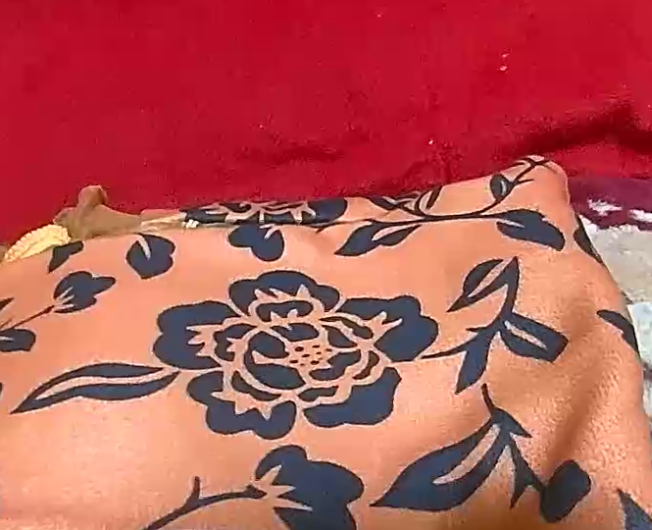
Query: Say how far pixel [337, 509] is from pixel [281, 462]. Measure in inches.
Result: 0.6 inches
Query: Let me know whether pixel [234, 459] is farther from the camera than 2.2 inches.
A. Yes B. No
Result: A. Yes
Query: Is pixel [337, 509] out past 3 inches from the camera?
A. Yes B. No
Result: A. Yes
Query: Estimate depth: pixel [410, 392].
A. 8.8 inches B. 4.8 inches
Result: B. 4.8 inches
